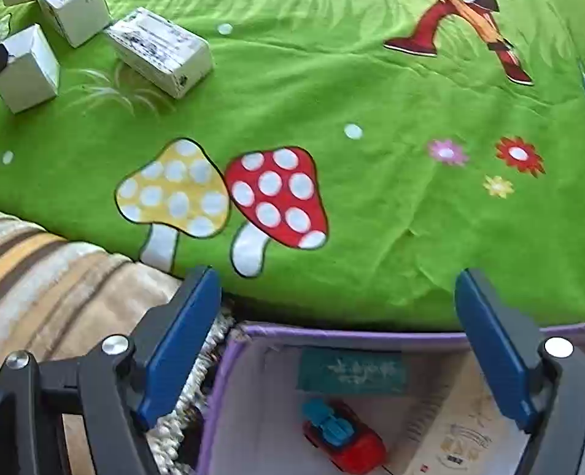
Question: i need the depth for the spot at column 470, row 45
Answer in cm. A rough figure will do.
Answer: 23 centimetres

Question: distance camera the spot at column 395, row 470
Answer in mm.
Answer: 200 millimetres

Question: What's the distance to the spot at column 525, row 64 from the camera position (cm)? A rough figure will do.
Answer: 23 centimetres

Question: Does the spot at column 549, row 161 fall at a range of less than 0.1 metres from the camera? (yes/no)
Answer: no

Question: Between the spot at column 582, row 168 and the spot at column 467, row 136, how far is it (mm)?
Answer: 87 millimetres

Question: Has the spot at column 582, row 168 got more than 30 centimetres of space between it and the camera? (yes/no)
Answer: no

